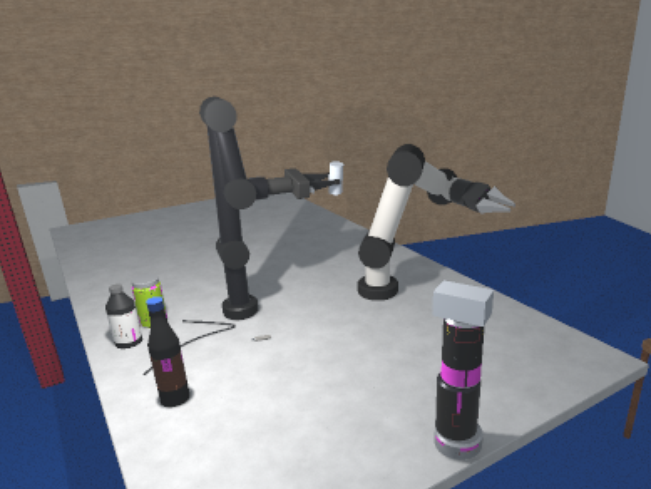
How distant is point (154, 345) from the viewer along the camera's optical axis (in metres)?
1.032

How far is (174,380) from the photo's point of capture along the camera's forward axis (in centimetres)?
106.2

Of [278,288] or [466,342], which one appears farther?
[278,288]

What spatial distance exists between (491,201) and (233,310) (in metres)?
0.743

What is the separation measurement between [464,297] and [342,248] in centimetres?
108.1

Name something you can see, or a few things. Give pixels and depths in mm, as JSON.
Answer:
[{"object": "can", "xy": [462, 354], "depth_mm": 815}, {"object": "block", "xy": [462, 303], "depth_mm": 794}, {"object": "jar", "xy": [143, 292], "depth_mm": 1358}, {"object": "bottle", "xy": [123, 319], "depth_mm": 1283}]

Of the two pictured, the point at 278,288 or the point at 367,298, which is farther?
the point at 278,288

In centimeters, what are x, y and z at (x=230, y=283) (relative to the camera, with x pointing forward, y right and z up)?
(139.4, -25.0, -10.5)

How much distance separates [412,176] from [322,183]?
0.235 meters

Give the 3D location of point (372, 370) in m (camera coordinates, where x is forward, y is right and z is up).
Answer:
(1.152, 0.105, -0.282)

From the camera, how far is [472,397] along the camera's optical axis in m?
0.847

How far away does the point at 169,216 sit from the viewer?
2.321 metres

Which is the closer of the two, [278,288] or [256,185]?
[256,185]

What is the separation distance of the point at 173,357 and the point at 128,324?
0.998 ft

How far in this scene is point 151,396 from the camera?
44.14 inches

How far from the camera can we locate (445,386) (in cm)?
85.3

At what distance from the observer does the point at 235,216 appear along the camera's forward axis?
1.334 metres

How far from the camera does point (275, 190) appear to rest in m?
1.340
